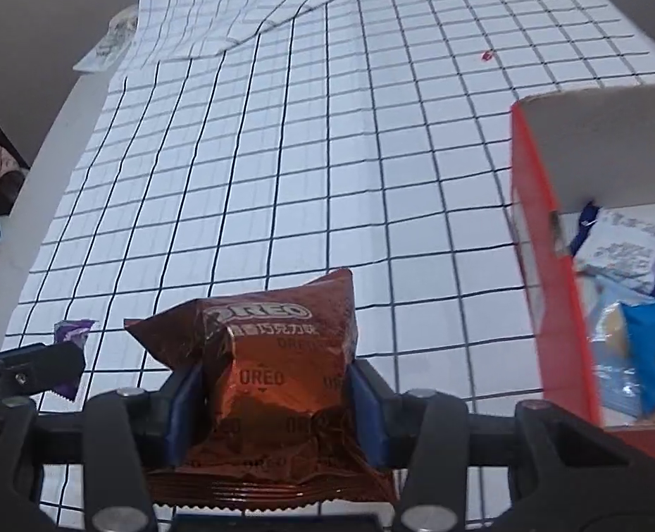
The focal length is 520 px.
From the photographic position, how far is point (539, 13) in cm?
56.3

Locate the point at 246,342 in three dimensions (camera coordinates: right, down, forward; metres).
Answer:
(-0.020, 0.019, 0.128)

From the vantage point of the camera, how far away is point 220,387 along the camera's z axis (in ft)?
0.394

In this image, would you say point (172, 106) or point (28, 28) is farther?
point (28, 28)

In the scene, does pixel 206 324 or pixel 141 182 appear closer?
pixel 206 324

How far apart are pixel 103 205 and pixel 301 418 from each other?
0.476 meters

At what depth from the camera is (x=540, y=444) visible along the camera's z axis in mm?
77

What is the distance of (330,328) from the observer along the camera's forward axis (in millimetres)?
139

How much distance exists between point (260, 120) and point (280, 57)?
13.2cm

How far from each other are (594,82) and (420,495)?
1.725 feet

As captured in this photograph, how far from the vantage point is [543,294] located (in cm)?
29.1

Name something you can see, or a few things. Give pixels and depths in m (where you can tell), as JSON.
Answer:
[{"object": "crinkled copper-foil Oreo packet", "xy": [271, 366], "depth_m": 0.125}, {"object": "tabletop", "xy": [289, 162], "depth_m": 0.493}, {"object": "red cardboard box", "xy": [535, 261]}]

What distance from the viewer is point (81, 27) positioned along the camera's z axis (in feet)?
3.284

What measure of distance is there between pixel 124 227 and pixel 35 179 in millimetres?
219

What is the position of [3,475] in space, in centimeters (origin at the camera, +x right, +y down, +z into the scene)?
(-4.5, 3.0, 6.0)

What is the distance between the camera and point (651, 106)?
0.296m

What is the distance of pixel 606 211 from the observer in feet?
1.155

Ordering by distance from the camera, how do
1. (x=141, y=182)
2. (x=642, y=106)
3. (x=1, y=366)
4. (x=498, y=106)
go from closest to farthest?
(x=1, y=366) → (x=642, y=106) → (x=498, y=106) → (x=141, y=182)
